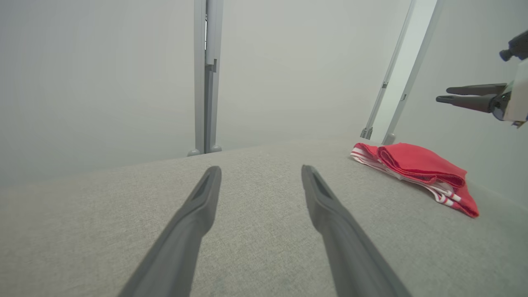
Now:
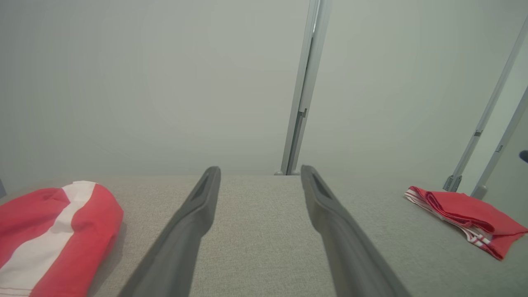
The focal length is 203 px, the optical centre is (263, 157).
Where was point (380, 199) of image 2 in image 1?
[328, 167]
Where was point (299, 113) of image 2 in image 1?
[207, 66]
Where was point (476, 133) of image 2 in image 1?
[383, 85]
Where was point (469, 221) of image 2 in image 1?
[434, 176]
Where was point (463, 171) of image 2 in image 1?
[373, 122]
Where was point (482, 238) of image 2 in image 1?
[451, 195]
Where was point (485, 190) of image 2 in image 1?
[393, 138]
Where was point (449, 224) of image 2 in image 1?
[410, 183]
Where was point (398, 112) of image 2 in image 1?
[319, 64]
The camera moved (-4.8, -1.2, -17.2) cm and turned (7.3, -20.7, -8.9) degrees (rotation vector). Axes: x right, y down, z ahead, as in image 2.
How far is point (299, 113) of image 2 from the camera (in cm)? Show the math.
Match in image 1: (207, 66)
Lens distortion: small
Without the rotation = (207, 66) rotated by (-7.3, 20.7, 8.9) degrees = (294, 96)
Disparity in y = 96 - 113 = -17 px
Pixels from centre = 96 - 157 = -61 px
Depth = (focal length × move down - pixels from centre × move ahead) / disparity = (203 × (-1.2) - (-61) × (-17.2)) / (-17) = (-243.6 - 1049.2) / (-17) = -1292.8 / (-17) = 76.0 cm
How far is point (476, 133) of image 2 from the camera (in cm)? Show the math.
Match in image 1: (383, 85)
Lens distortion: too large to triangulate
Estimated depth ≈ 96.9 cm
